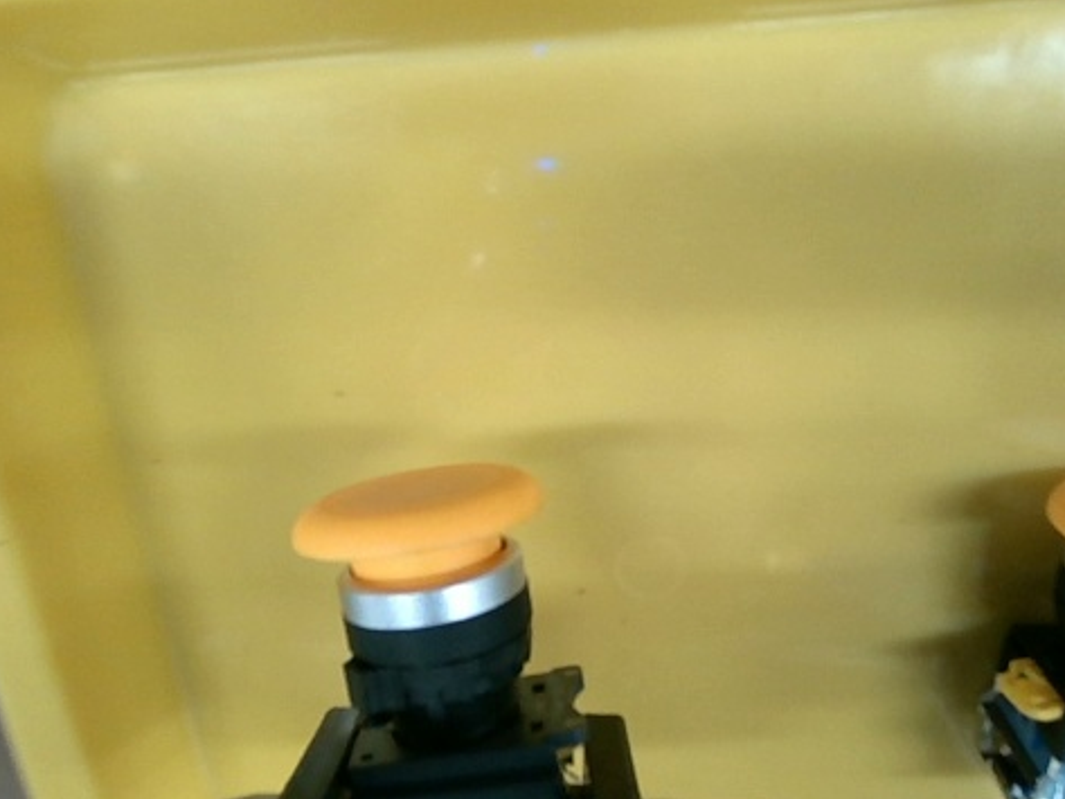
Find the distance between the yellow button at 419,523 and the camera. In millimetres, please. Somewhere near 130 millimetres.
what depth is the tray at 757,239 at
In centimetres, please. 16.8 centimetres, roughly.
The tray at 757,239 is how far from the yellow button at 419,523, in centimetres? Straight line: 8.7 centimetres.
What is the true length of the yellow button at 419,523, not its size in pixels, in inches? Roughly 1.4 inches at its longest.
